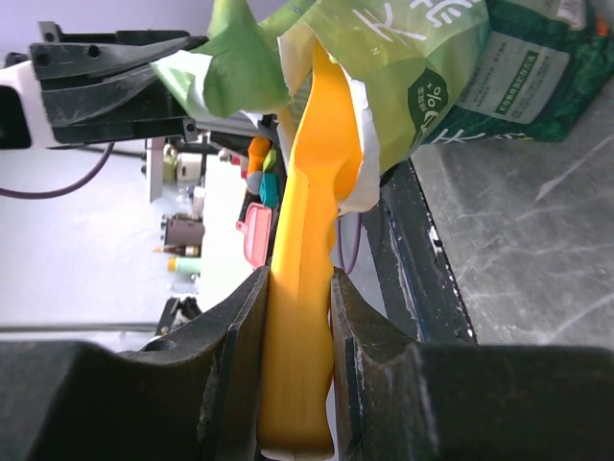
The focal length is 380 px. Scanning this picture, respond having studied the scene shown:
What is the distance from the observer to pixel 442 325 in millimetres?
348

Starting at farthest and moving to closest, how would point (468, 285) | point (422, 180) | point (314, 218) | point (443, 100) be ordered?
1. point (422, 180)
2. point (468, 285)
3. point (443, 100)
4. point (314, 218)

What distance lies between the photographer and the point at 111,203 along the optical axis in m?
2.865

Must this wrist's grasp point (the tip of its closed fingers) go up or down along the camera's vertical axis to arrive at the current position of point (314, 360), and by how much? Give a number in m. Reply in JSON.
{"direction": "down", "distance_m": 0.020}

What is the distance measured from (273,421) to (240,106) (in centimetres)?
14.8

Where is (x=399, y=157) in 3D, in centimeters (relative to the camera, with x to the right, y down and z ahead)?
(4.5, -3.7, 20.0)

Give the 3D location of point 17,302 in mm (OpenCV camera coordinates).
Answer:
(-1918, 475, 2412)

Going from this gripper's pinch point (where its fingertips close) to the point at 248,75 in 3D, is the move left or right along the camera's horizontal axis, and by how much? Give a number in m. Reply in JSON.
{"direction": "left", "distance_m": 0.028}

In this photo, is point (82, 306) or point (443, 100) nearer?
point (443, 100)

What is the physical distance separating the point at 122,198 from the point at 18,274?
83.6 cm

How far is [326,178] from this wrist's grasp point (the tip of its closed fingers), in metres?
0.043

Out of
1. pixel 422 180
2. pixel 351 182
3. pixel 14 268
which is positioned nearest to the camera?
pixel 351 182

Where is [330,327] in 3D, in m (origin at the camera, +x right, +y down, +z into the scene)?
(0.005, 0.032, 0.120)

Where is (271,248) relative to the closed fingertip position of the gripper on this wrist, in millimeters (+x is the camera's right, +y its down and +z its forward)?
(-86, 24, 663)

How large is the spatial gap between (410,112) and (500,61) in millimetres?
80

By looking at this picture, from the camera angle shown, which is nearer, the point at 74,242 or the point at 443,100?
the point at 443,100

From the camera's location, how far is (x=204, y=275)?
231.1 centimetres

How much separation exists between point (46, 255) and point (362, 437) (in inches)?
123.00

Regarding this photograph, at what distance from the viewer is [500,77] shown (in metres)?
0.225

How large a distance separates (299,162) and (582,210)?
0.189 m

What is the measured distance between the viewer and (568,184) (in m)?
0.245

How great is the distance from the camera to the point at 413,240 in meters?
0.406

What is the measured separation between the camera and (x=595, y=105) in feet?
0.762

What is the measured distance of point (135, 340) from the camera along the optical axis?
98.47 inches

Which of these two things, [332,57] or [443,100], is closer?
[332,57]

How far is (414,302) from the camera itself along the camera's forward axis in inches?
15.40

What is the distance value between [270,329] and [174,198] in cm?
314.1
